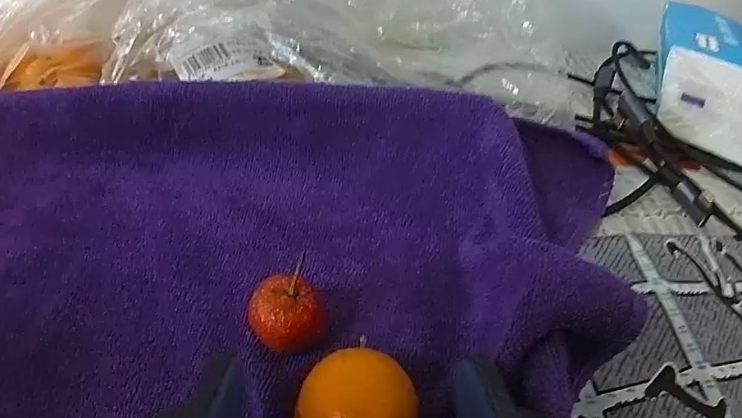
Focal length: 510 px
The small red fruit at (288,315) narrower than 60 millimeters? yes
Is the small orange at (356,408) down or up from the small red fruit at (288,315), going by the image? down
